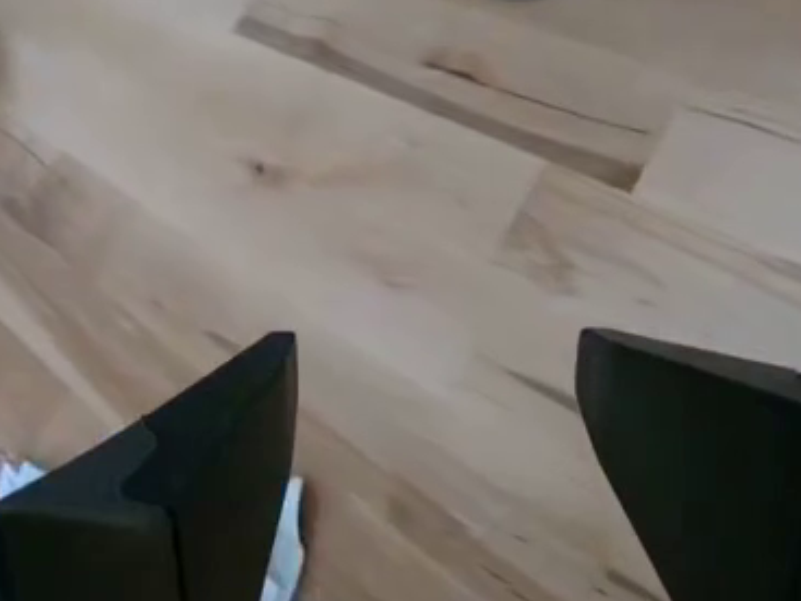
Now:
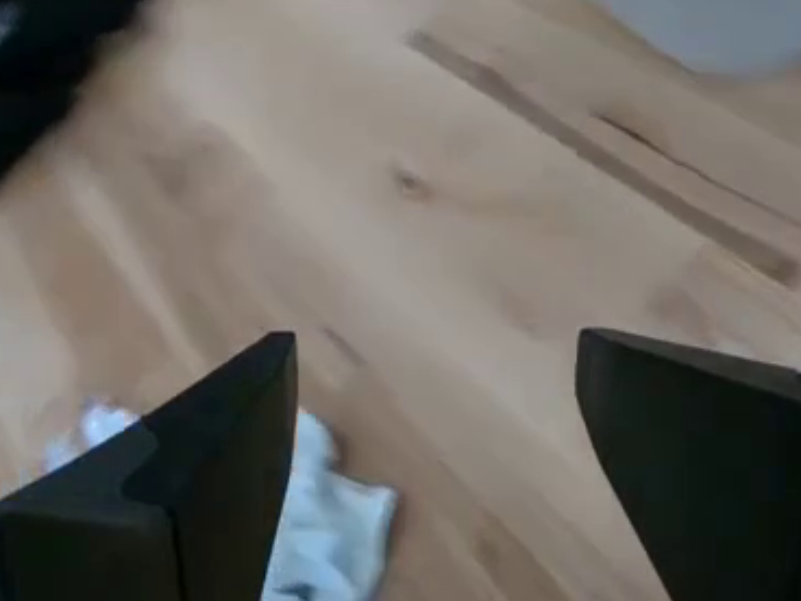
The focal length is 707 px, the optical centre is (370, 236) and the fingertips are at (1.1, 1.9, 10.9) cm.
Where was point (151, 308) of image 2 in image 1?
[39, 353]
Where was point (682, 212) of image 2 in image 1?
[518, 139]
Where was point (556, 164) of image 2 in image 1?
[392, 119]
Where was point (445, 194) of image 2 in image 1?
[296, 173]
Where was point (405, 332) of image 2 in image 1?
[283, 317]
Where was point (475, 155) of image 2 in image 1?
[318, 128]
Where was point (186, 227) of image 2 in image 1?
[59, 265]
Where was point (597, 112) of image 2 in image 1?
[423, 59]
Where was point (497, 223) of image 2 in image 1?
[349, 189]
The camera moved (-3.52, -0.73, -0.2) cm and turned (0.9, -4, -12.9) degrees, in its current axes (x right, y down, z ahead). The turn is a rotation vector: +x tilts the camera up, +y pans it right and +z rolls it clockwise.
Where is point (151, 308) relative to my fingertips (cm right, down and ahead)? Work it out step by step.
Same point in image 1: (39, 353)
Lens distortion: small
With the camera's turn undone = (39, 353) rotated by (-0.9, 4, 12.9) degrees = (78, 291)
Disparity in x = 78 − 151 = -73 px
Pixels from centre = 78 − 370 = -292 px
Depth = (focal length × move right − pixels from centre × move ahead) / disparity = (707 × (-3.52) − (-292) × (-0.2)) / (-73) = (-2488.64 − 58.4) / (-73) = -2547.04 / (-73) = 34.9 cm
Right of the camera = (x − centre x) × depth / focal length = (151 − 370) × 34.9 / 707 = -10.8 cm
Down from the camera = (y − centre y) × depth / focal length = (308 − 236) × 34.9 / 707 = 3.6 cm
Offset = (right, down, depth) − fingertips = (-10.8, 3.6, 34.9) − (1.1, 1.9, 10.9) = (-11.9, 1.7, 24.0) cm
Between the fingers? no
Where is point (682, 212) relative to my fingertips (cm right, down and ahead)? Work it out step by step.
Same point in image 1: (518, 139)
Lens distortion: small
With the camera's turn undone = (518, 139) rotated by (-0.9, 4, 12.9) degrees = (587, 190)
Disparity in x = 587 − 682 = -95 px
Pixels from centre = 587 − 370 = 217 px
Depth = (focal length × move right − pixels from centre × move ahead) / disparity = (707 × (-3.52) − 217 × (-0.2)) / (-95) = (-2488.64 − (-43.4)) / (-95) = -2445.24 / (-95) = 25.7 cm
Right of the camera = (x − centre x) × depth / focal length = (682 − 370) × 25.7 / 707 = 11.3 cm
Down from the camera = (y − centre y) × depth / focal length = (212 − 236) × 25.7 / 707 = -0.9 cm
Offset = (right, down, depth) − fingertips = (11.3, -0.9, 25.7) − (1.1, 1.9, 10.9) = (10.2, -2.8, 14.8) cm
Between the fingers? no
